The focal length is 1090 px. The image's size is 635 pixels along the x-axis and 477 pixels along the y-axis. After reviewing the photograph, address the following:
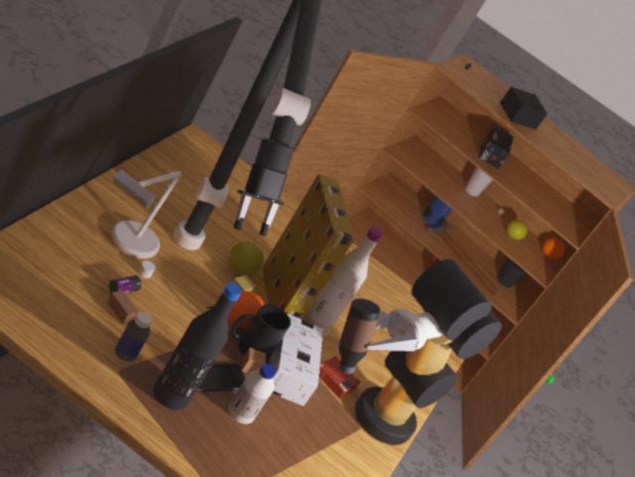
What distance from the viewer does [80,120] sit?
2.265 m

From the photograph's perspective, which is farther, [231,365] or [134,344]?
[231,365]

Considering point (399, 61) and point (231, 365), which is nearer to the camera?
point (231, 365)

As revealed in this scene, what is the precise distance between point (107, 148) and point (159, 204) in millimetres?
219

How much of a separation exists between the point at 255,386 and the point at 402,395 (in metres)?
0.341

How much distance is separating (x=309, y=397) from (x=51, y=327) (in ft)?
1.798

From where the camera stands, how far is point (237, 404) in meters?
2.149

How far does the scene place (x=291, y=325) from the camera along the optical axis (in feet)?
7.737

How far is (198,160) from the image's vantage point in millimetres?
2794

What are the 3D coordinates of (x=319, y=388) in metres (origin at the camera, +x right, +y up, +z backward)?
(0.005, -0.323, -2.355)

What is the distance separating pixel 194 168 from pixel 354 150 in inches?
32.89

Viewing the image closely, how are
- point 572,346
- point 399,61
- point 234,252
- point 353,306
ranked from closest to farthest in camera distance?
point 353,306 < point 234,252 < point 572,346 < point 399,61

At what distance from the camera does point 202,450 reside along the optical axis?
2.063 meters

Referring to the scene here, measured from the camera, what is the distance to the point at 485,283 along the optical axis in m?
3.509

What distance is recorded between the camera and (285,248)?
2.479 meters

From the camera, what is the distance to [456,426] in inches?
137.33

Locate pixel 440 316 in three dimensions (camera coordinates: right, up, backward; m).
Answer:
(0.231, -0.147, -2.051)
